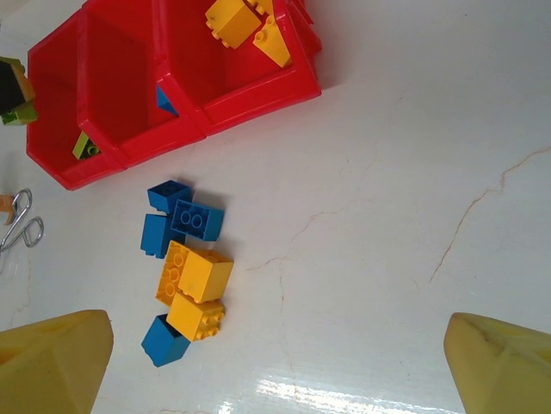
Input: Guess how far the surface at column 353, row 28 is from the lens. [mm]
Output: 290 mm.
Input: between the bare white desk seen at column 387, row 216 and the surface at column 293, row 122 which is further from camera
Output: The surface at column 293, row 122.
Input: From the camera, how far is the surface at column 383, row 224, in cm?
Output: 26.0 cm.
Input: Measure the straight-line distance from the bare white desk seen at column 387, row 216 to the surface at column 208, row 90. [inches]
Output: 8.0 in.
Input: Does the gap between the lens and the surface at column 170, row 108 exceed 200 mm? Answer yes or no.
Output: Yes.
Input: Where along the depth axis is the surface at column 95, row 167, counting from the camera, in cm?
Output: 39.9 cm.
